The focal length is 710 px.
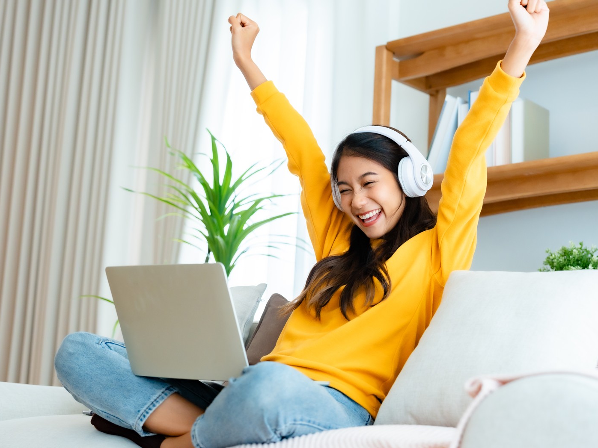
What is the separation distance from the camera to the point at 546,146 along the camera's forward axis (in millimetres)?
2207

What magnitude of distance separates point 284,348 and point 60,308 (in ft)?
7.74

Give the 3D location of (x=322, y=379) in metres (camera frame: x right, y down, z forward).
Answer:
(0.04, 0.29, 1.35)

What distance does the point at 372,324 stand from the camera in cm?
143

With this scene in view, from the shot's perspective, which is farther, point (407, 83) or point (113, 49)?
point (113, 49)

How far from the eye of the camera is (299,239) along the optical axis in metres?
2.57

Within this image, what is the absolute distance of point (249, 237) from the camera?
2.94 m

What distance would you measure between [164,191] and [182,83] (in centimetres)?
51

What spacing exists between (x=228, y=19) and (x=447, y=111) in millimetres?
767

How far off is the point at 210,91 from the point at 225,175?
2.66 ft

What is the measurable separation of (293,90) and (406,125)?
1.77 ft

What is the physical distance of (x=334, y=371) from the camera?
1.35 meters

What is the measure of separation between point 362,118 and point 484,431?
195 centimetres

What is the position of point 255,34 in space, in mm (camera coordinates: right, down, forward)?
(-115, -501, 1876)

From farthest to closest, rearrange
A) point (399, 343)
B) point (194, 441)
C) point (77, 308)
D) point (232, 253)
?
point (77, 308), point (232, 253), point (399, 343), point (194, 441)

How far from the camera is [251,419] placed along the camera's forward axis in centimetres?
107

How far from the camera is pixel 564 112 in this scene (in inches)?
88.7

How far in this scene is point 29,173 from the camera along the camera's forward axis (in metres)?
3.91

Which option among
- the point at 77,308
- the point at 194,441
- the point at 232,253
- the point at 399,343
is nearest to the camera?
the point at 194,441

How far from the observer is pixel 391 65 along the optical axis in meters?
2.38

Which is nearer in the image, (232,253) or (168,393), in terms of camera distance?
(168,393)

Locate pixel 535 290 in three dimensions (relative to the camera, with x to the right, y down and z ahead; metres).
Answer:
(0.39, 0.11, 1.21)

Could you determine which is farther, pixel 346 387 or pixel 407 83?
pixel 407 83
